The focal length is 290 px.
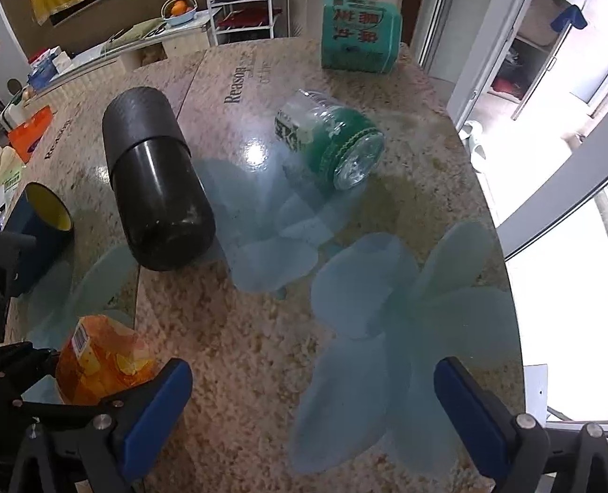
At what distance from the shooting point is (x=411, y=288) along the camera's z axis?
0.210 meters

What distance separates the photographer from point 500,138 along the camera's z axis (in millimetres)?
1347

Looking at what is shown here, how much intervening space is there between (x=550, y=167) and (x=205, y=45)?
2.173 m

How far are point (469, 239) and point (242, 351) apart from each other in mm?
212

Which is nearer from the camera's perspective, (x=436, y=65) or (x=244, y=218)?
(x=244, y=218)

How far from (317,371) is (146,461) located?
0.141 m

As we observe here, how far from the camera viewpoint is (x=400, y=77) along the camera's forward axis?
0.328 metres

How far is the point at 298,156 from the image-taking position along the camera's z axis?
23.0 centimetres

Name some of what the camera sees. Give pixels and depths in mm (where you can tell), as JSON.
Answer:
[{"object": "glass-topped table", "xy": [265, 380]}, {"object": "green tissue pack", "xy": [358, 35], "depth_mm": 262}, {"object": "green-labelled clear cup", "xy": [330, 144]}]

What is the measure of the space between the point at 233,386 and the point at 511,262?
0.733 m

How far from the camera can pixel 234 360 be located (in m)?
0.190

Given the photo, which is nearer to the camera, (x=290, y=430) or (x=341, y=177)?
(x=290, y=430)

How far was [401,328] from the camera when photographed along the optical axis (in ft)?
0.649

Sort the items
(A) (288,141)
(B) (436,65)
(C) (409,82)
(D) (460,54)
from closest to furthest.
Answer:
(A) (288,141), (C) (409,82), (D) (460,54), (B) (436,65)

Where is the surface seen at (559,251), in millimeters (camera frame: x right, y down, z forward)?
(624, -8, 502)

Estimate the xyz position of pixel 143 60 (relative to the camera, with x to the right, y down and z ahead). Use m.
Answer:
(-1.059, -1.263, 1.393)

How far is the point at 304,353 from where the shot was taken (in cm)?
19.2

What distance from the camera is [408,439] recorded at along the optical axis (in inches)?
6.40
